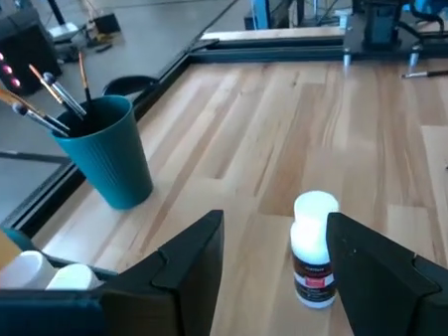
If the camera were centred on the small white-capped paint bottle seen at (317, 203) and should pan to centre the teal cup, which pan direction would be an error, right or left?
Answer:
Right
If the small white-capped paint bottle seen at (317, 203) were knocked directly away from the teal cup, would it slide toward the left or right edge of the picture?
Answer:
Right
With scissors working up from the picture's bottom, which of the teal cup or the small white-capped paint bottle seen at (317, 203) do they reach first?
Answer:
The small white-capped paint bottle
